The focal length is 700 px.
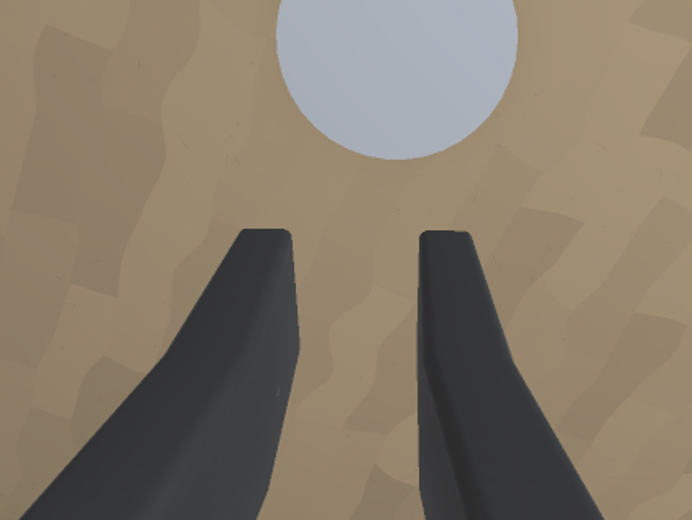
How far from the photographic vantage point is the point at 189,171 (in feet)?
1.066

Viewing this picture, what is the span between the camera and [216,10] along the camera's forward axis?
29.0 cm

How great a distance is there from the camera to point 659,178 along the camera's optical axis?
0.316 meters

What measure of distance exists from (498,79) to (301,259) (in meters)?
0.127

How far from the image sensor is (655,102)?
0.299 m

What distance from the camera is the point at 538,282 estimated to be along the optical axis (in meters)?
0.346

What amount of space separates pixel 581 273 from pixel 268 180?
16.1cm

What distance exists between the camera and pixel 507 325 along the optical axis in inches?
14.12

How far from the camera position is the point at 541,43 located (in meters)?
0.289

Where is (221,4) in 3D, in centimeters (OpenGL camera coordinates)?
(-5.1, 10.5, -28.9)

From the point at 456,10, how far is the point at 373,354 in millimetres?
180

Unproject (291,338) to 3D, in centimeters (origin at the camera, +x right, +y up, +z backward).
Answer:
(-0.7, -1.0, -8.8)

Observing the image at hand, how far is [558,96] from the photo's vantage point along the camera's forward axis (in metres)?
0.300

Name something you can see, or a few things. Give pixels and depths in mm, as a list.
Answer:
- coaster (396,35): 287 mm
